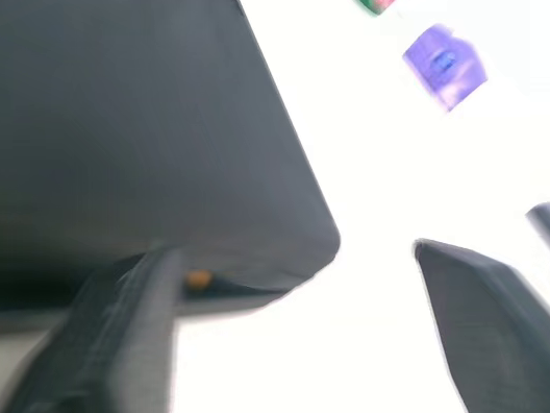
Between the spot at pixel <503, 292> and the spot at pixel <300, 250>, the one more in the foreground is the spot at pixel <503, 292>.
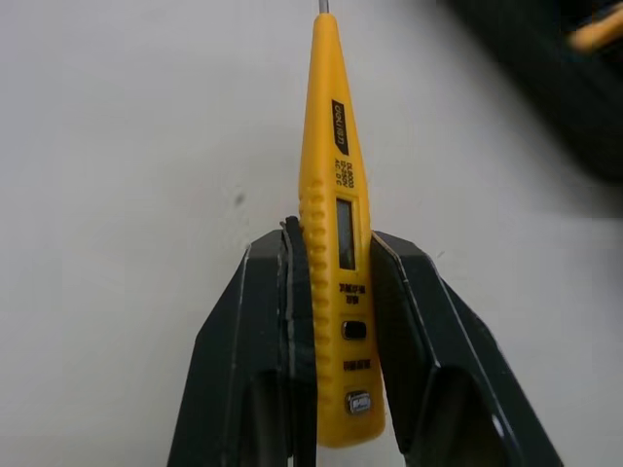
Between the spot at pixel <299, 321> and the yellow tester pen at <327, 146>, the one more in the foreground is the spot at pixel <299, 321>.
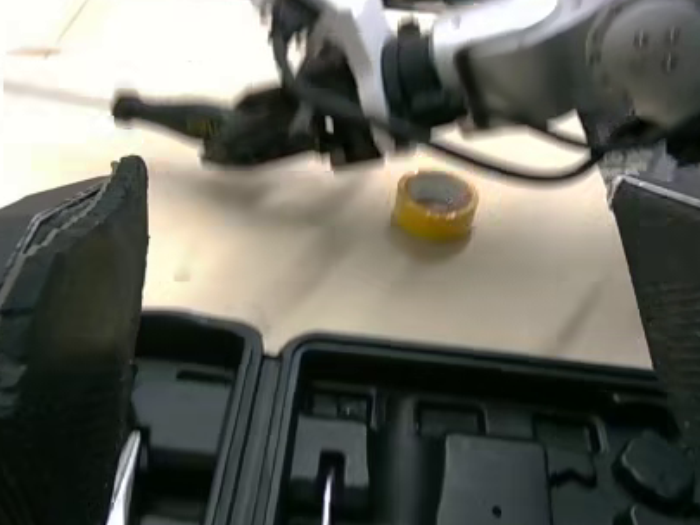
Between the spot at pixel <429, 505> and the spot at pixel <246, 125>, the one more in the foreground is the spot at pixel <429, 505>.
